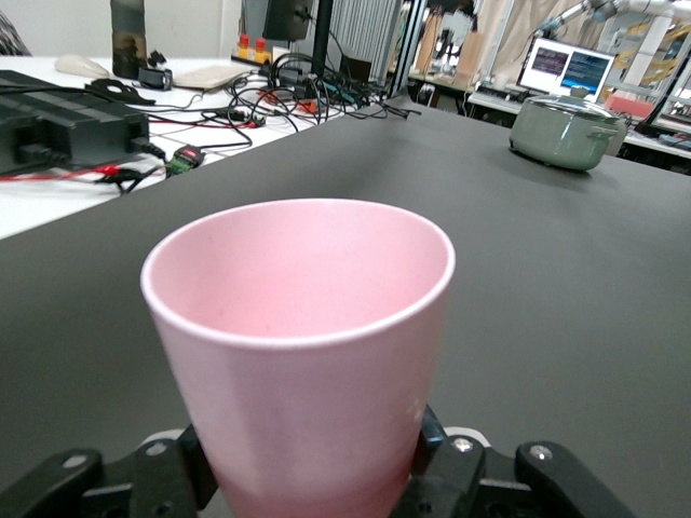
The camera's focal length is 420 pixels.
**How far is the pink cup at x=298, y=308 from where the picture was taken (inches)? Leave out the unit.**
6

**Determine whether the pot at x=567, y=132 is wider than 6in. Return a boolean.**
true

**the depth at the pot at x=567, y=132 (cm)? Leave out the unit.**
102

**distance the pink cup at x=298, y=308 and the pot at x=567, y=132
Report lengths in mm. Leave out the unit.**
1094

